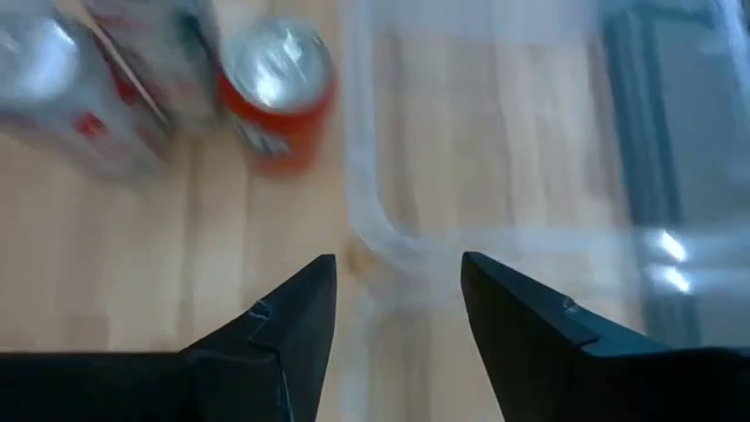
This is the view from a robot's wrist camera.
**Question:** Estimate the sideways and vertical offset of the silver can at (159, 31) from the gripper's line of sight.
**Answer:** You'd go 107 millimeters to the left and 72 millimeters up.

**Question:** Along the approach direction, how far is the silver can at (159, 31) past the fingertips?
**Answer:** I'd say 93 millimeters.

